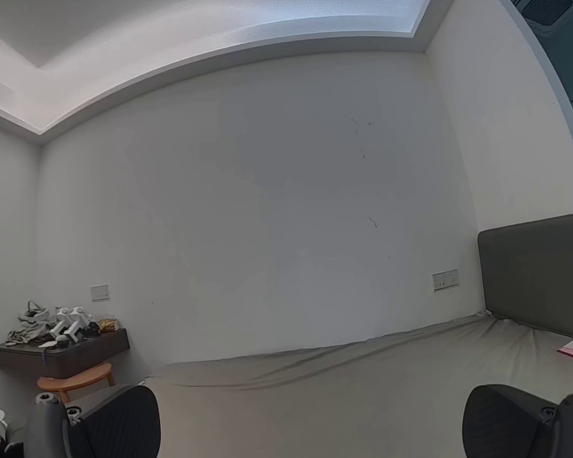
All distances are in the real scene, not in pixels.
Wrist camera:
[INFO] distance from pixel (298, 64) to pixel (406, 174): 1.0 m
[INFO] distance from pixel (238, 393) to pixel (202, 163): 1.3 m
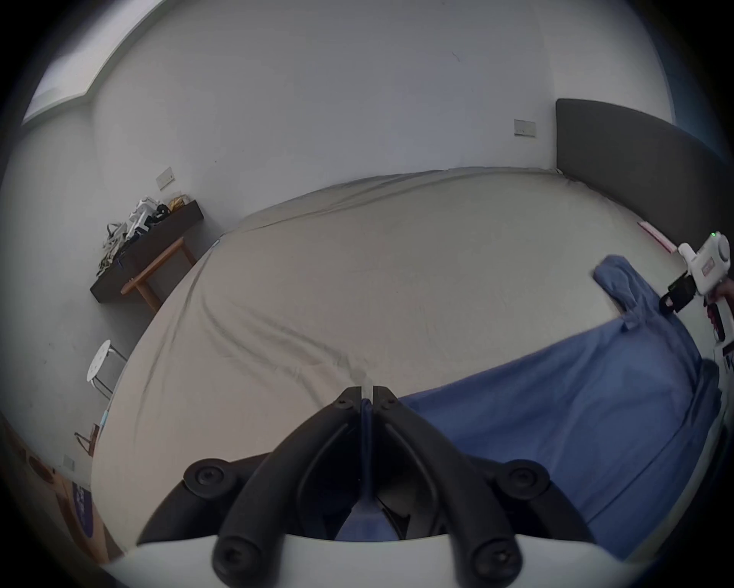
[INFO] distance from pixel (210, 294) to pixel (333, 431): 0.6 m
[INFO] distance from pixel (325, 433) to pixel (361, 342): 0.2 m
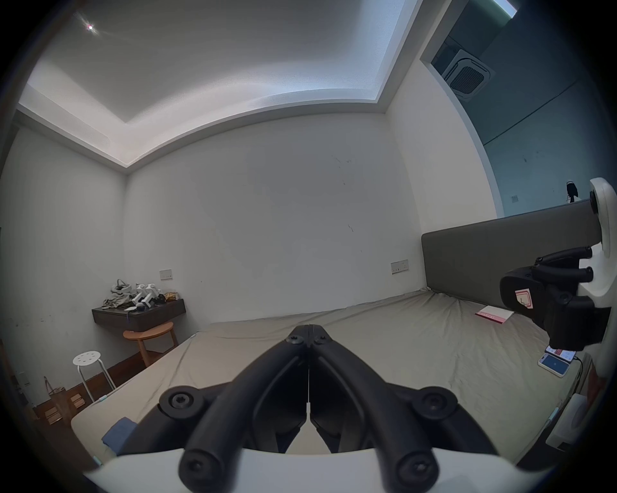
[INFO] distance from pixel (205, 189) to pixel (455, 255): 2.1 m
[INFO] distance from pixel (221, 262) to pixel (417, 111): 2.1 m
